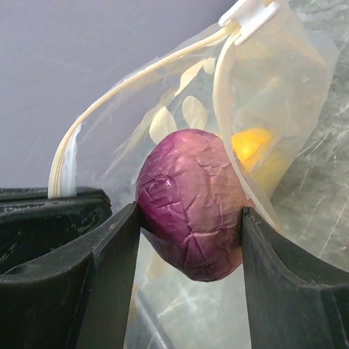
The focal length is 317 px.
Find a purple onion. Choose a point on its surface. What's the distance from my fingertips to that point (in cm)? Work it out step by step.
Where the fingertips would meet: pixel (190, 212), depth ≈ 14.9 cm
Purple onion: pixel (195, 200), depth ≈ 13.0 cm
Ahead = object depth - fingertip depth = 13.0 - 14.9 = -1.9 cm
Right of the fingertips ≈ 0.3 cm
Down from the fingertips ≈ -0.7 cm
Total distance = sqrt(ahead^2 + right^2 + down^2) = sqrt((-1.9)^2 + 0.3^2 + (-0.7)^2) = 2.0 cm
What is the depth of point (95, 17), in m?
0.413
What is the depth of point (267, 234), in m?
0.105
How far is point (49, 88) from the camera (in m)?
0.420
